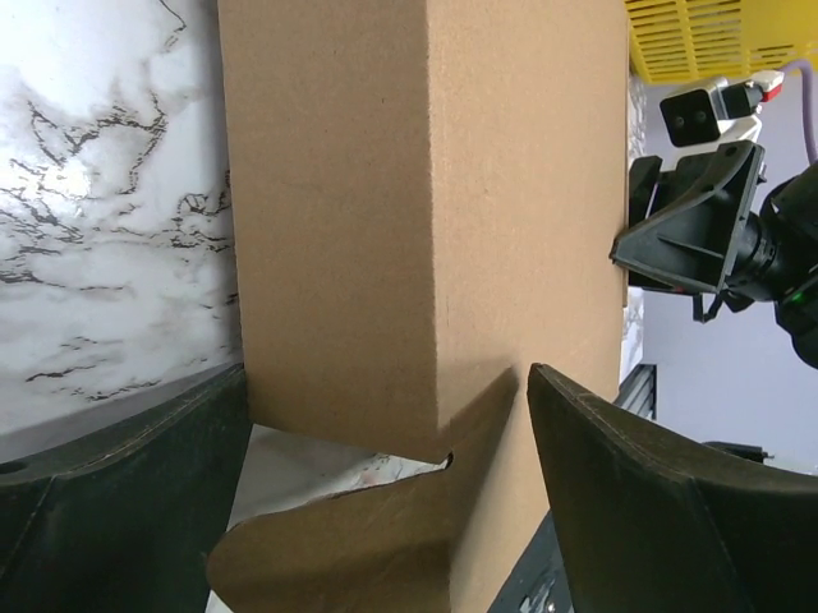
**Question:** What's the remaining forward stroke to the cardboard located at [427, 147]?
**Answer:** 1.6 cm ahead.

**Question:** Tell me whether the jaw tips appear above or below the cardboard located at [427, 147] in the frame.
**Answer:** The jaw tips appear below the cardboard located at [427, 147] in the frame.

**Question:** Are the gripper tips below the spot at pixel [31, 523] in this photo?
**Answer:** Nope.

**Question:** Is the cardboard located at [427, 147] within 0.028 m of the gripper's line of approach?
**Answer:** Nope

